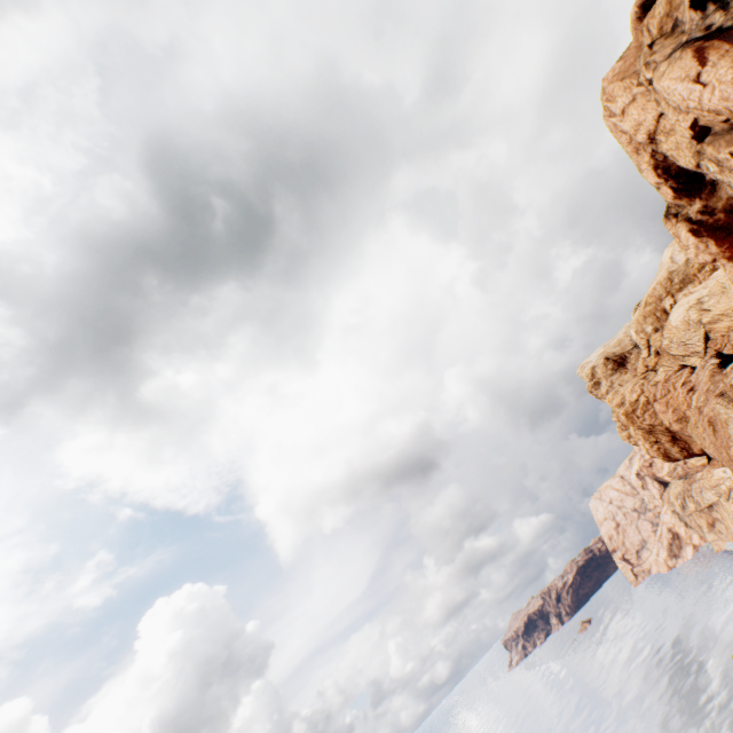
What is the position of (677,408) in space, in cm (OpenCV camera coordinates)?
(4372, 588, 5153)

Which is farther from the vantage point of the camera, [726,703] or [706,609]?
[706,609]

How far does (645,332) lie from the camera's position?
61.5 meters

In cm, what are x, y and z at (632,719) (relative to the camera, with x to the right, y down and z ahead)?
(4800, 6369, 6606)

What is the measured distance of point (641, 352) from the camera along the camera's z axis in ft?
204

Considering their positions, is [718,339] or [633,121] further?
[718,339]

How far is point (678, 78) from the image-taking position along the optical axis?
11727mm

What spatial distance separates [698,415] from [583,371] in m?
55.2

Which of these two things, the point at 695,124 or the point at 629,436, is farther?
the point at 629,436

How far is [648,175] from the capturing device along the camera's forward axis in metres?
17.3

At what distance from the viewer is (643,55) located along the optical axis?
1483 centimetres

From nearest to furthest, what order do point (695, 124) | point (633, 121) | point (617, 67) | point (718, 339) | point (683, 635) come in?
point (695, 124)
point (633, 121)
point (617, 67)
point (718, 339)
point (683, 635)

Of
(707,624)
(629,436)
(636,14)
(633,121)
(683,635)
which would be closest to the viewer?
(633,121)

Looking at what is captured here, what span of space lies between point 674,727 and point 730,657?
1385 centimetres

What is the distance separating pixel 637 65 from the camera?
15.2 metres

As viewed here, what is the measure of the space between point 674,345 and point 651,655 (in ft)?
238

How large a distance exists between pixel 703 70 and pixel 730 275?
166 ft

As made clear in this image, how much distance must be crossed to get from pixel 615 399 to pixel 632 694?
201ft

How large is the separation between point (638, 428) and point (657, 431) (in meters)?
2.47

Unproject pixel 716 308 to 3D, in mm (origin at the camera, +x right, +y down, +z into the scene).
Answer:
(46392, -7669, 48594)

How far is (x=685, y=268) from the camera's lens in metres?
54.6

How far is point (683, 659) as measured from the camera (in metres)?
67.9

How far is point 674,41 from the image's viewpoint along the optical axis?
1305cm
